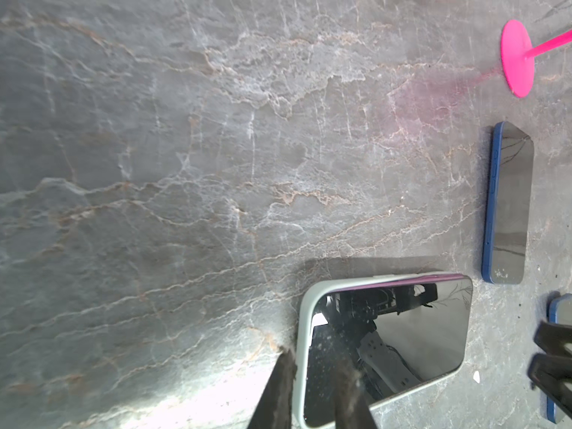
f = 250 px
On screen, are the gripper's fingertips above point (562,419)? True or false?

True.

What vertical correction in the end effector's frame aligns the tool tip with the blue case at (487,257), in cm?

It's 4.4 centimetres down.

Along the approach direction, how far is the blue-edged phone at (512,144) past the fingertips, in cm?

Around 18.9 centimetres forward.

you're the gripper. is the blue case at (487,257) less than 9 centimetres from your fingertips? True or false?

False

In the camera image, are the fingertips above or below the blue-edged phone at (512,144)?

In the camera image, the fingertips are below the blue-edged phone at (512,144).

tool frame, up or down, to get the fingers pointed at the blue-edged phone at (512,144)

It's up in the gripper's frame.

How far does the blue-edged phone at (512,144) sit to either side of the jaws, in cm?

It comes to 19.8 centimetres to the right.

